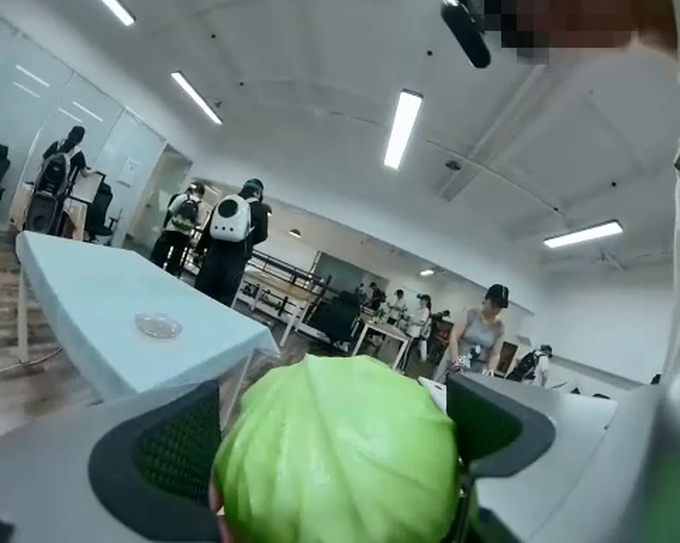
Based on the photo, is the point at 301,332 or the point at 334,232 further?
the point at 334,232

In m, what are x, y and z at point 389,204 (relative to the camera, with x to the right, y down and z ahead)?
(0.927, -1.259, 3.891)

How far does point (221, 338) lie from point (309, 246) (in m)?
4.429

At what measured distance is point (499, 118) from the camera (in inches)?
71.89

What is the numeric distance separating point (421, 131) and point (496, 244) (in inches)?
102.93

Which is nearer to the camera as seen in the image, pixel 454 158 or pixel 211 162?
pixel 454 158

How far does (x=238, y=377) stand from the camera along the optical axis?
1.023m

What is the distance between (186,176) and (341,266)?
4.411 m

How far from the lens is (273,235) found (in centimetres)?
516.8

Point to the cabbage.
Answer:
(337, 488)

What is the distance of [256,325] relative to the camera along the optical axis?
1.067 metres

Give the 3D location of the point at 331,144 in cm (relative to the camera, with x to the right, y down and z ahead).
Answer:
(-15.0, -255.2, 392.8)

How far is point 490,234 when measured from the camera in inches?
147.19

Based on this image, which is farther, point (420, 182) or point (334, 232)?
point (334, 232)

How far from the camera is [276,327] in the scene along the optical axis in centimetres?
355.4

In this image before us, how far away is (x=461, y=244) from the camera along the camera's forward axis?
3800 millimetres

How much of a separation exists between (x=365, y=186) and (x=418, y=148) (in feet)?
3.881

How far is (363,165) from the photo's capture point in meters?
3.898
